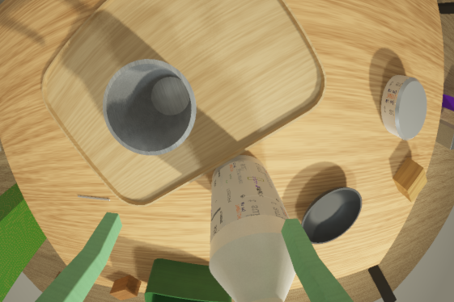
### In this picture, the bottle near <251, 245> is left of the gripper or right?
Right, I think.

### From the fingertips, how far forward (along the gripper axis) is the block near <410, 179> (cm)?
About 9.2 centimeters along the axis.

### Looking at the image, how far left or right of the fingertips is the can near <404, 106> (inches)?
Estimate: 9.5 inches right.

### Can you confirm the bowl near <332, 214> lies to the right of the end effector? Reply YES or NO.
YES

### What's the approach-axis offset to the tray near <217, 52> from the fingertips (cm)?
Roughly 13.8 centimeters ahead of the tips.

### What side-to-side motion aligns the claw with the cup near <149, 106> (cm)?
From here, 5.5 centimeters left.

